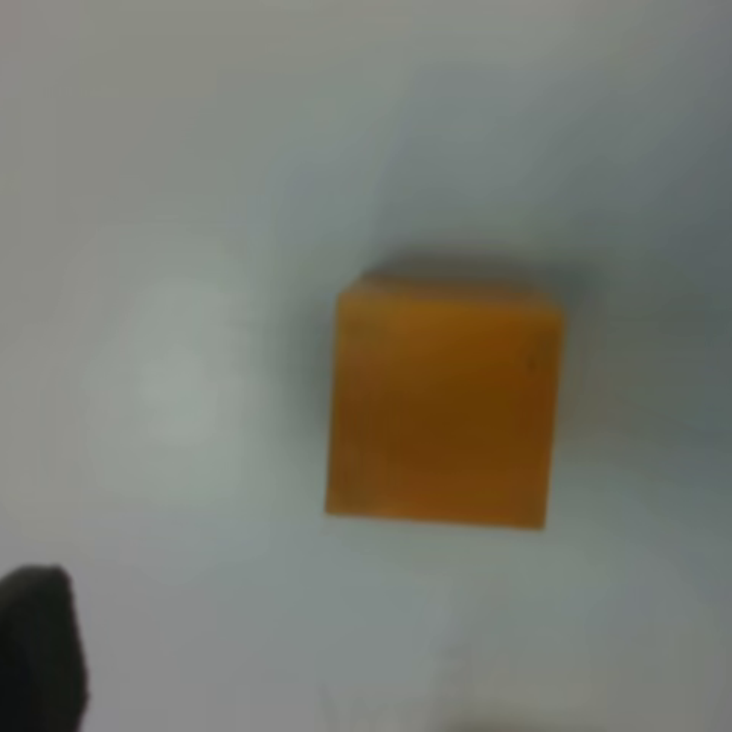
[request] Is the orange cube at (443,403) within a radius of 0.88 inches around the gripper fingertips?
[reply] Nope
